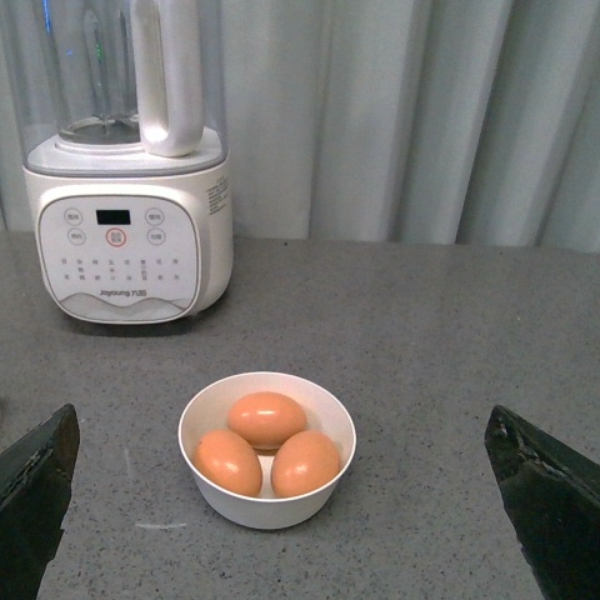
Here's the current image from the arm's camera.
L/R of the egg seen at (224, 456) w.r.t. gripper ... left
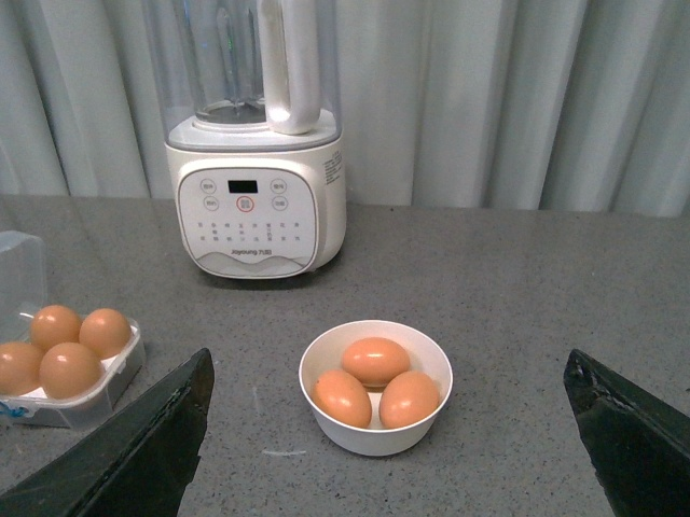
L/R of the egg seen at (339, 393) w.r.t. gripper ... left
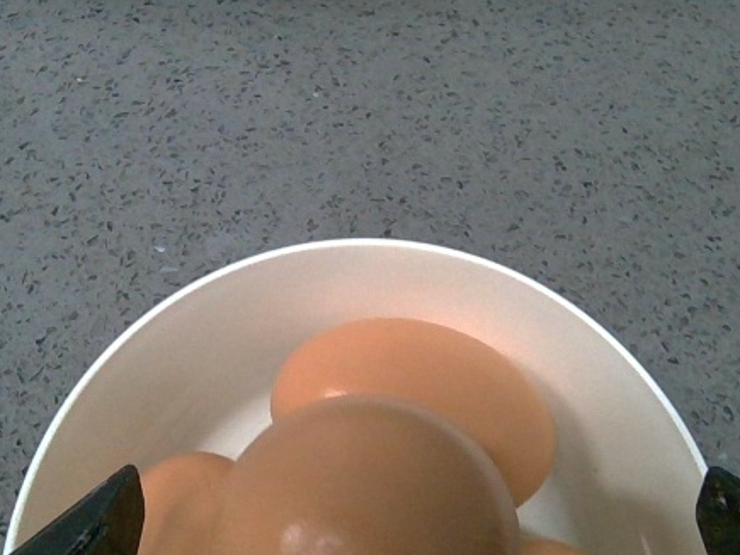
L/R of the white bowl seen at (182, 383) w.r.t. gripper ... left
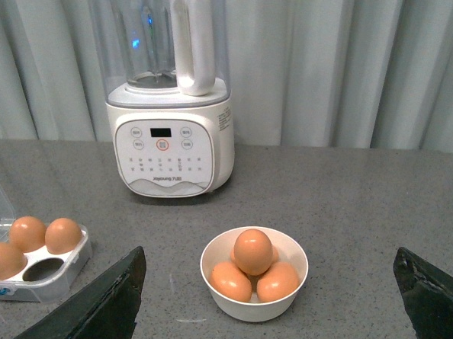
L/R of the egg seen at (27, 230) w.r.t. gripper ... left
